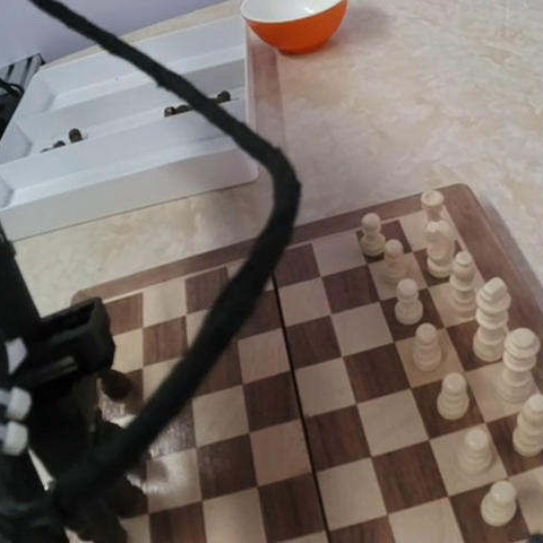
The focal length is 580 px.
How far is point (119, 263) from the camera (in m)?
0.433
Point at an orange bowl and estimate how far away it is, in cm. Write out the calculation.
Position in the image: (295, 27)
Opposite edges: (250, 27), (337, 27)
Apparent span = 337 - 250 = 87 px
Actual span ≈ 9.1 cm
Depth = focal length × actual span / apparent span = 580 × 9.1 / 87 = 60.7 cm
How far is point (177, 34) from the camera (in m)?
0.615
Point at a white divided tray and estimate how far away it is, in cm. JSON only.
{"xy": [137, 158], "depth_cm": 51.8}
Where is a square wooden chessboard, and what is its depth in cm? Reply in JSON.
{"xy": [312, 438], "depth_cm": 28.7}
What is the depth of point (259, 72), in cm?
59.3
